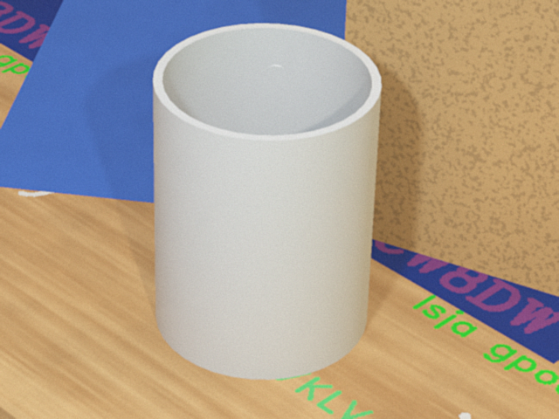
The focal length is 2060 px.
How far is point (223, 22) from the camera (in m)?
0.919
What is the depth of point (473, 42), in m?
0.718
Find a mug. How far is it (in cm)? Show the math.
Position in the image: (264, 200)
Endpoints: (267, 24), (267, 379)
Span in the image = 379 - 24 = 355 px
Physical span ≈ 12.3 cm
Depth = focal length · physical span / span in the image = 2060 · 12.3 / 355 = 71.4 cm
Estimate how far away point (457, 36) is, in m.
0.720
